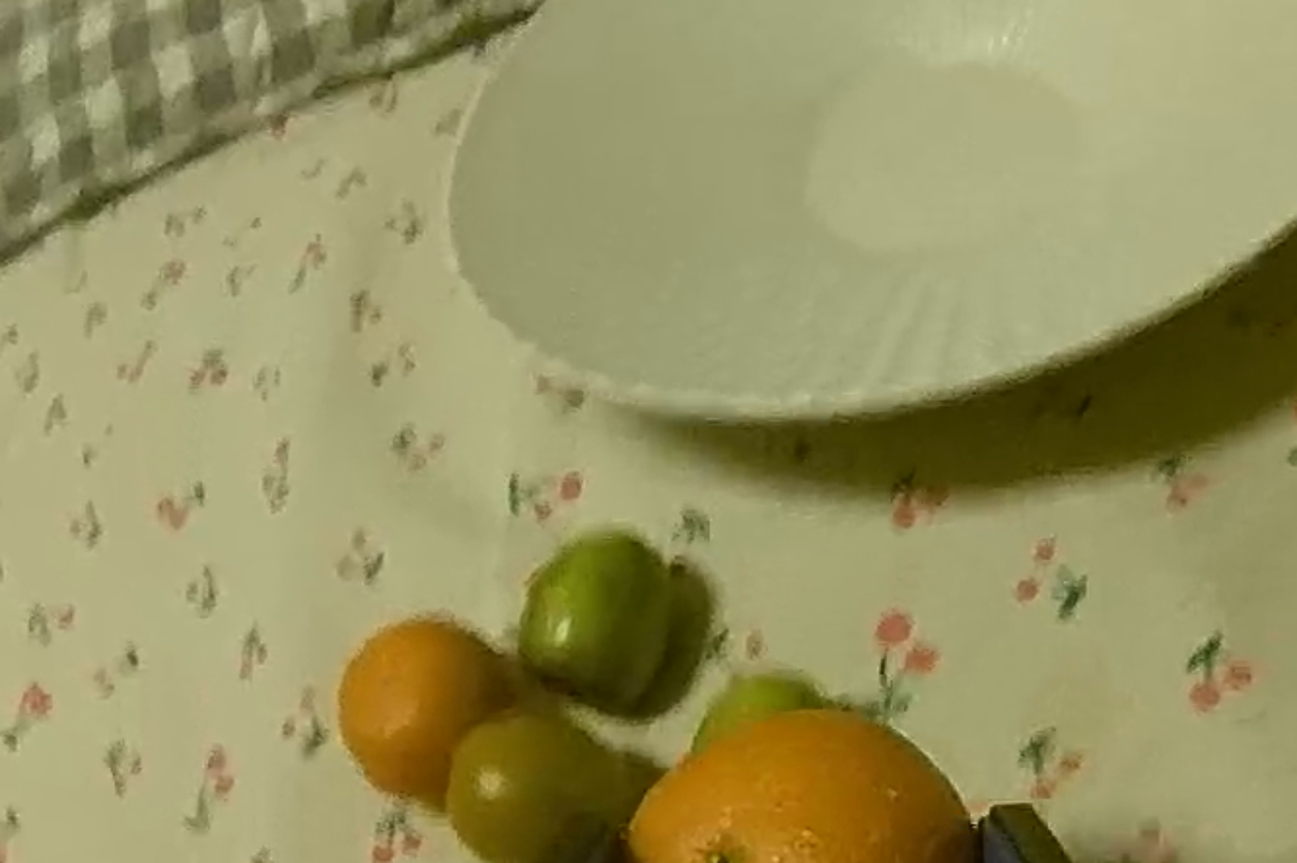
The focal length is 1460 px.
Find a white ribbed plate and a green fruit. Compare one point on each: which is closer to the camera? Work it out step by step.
White ribbed plate: at (946, 94), depth ≈ 33.3 cm
Green fruit: at (599, 611), depth ≈ 25.2 cm
Compare the depths: 25.2 < 33.3
Answer: green fruit
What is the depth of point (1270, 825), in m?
0.204
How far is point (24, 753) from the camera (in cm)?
31.5
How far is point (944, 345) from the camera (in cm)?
25.2
